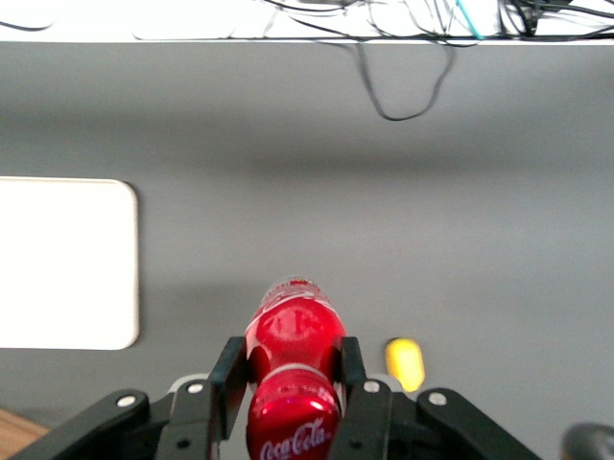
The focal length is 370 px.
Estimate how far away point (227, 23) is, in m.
0.554
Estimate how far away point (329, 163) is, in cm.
57.3
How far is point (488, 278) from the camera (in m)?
0.593
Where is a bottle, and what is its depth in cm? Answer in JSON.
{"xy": [293, 337], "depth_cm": 14.1}
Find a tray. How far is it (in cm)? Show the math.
Pixel: (64, 263)
Endpoints: (70, 178), (70, 349)
Apparent span = 349 - 178 = 171 px
Real span ≈ 26.8 cm
Depth = focal length · real span / apparent span = 370 · 26.8 / 171 = 58.0 cm
